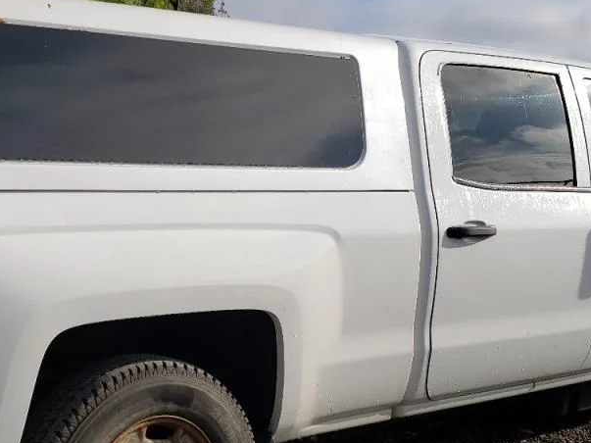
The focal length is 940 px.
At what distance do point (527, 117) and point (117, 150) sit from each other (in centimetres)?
203

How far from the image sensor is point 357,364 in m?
3.51

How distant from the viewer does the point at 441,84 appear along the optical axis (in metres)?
3.88

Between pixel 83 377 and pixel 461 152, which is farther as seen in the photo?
pixel 461 152

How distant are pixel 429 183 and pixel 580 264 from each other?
950 millimetres

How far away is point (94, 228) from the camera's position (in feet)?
9.15

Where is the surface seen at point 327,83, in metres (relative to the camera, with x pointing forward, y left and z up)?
(3.56, -0.12, 0.50)

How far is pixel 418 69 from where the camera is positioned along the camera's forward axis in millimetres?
3818

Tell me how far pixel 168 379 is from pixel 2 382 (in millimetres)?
547

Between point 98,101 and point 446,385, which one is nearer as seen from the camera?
point 98,101

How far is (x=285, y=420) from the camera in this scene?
3.38 m

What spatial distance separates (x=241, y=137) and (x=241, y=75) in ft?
0.76

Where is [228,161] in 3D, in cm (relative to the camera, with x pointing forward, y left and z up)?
(319, 23, 20)

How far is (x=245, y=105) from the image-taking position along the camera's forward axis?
331cm

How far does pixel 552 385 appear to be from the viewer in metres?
4.39

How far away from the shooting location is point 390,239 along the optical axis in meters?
3.51

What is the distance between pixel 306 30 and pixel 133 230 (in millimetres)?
1154

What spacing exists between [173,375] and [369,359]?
0.87m

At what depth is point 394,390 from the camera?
3.68m

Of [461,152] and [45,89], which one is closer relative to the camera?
[45,89]

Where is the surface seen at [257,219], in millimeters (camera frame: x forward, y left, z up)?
(3168, 129, 7)
